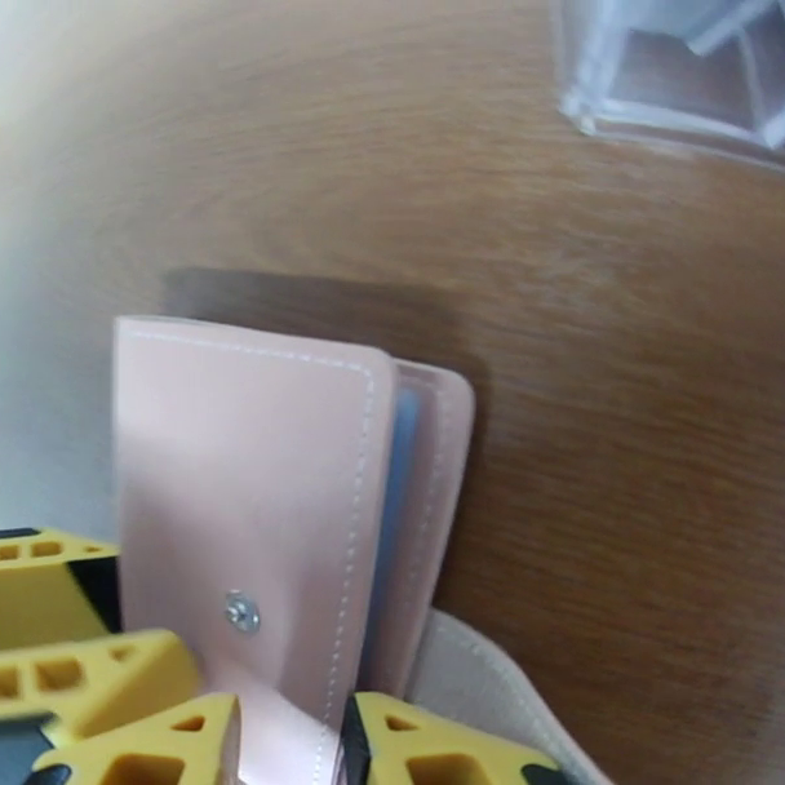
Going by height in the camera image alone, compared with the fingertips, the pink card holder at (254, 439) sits higher.
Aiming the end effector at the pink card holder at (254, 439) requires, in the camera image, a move up.
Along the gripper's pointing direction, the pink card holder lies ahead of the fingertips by 23 millimeters.
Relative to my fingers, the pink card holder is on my left.
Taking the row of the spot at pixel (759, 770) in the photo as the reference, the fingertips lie above it.
